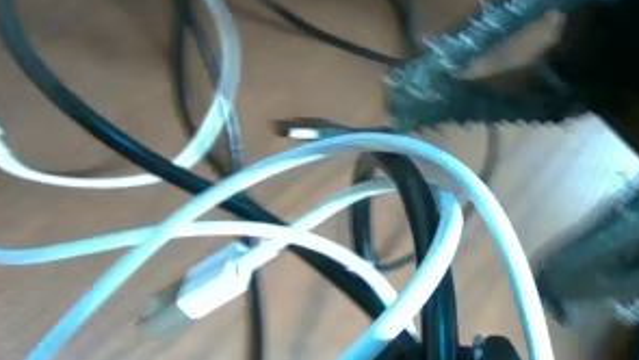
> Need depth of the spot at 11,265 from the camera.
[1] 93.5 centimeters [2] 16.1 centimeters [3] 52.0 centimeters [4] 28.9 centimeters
[4]
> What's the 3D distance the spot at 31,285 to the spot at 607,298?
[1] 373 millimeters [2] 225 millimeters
[2]
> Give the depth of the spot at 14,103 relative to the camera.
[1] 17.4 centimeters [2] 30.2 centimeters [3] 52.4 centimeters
[2]
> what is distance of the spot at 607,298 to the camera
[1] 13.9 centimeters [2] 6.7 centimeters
[1]
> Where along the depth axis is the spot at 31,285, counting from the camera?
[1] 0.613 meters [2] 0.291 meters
[2]
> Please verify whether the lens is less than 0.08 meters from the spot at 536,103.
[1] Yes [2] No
[2]
